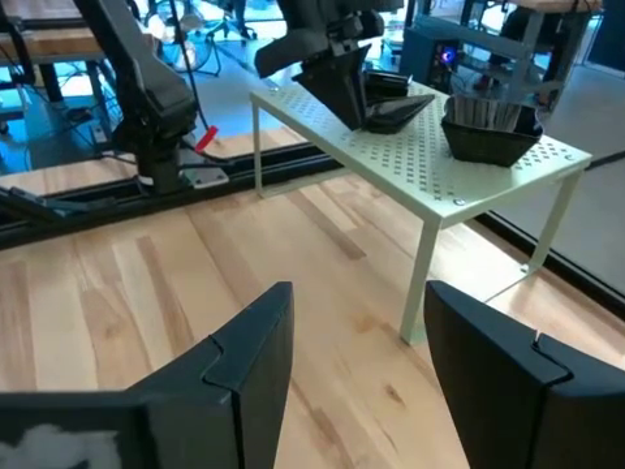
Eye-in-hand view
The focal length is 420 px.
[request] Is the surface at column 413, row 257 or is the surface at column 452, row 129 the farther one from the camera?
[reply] the surface at column 413, row 257
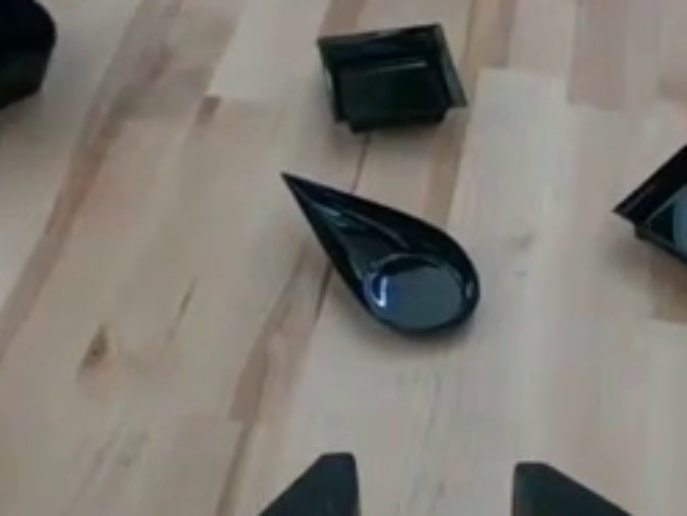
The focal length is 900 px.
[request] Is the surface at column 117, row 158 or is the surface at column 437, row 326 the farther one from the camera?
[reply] the surface at column 117, row 158
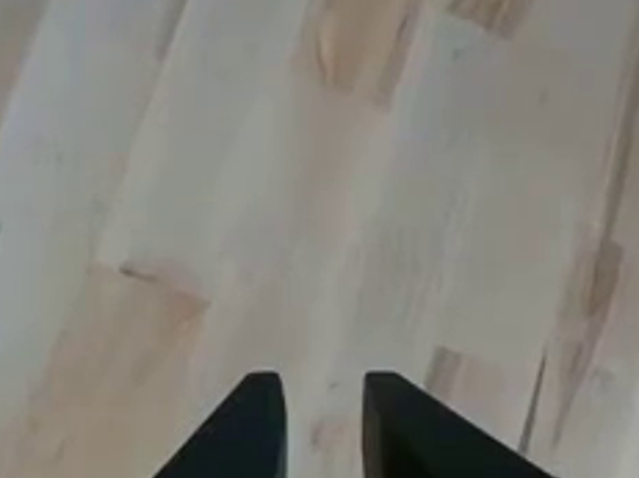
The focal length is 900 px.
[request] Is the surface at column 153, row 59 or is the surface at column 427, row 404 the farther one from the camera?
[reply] the surface at column 153, row 59
